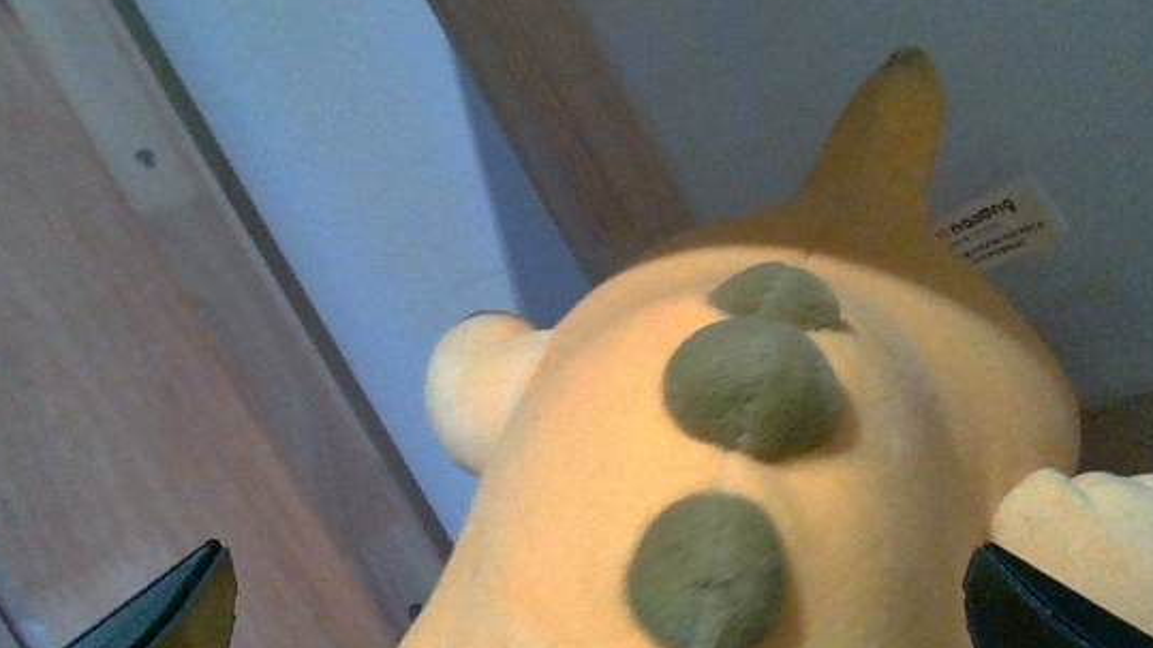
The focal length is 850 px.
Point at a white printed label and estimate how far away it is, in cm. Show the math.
Position in the image: (1006, 225)
Edges: (985, 196), (1014, 258)
Span in pixels = √((1014 - 985)² + (258 - 196)²) = 68 px
Actual span ≈ 1.9 cm
Distance = focal length · actual span / span in pixels = 850 · 1.9 / 68 = 23.8 cm
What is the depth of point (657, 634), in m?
0.093
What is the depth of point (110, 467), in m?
0.188
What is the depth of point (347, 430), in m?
0.551
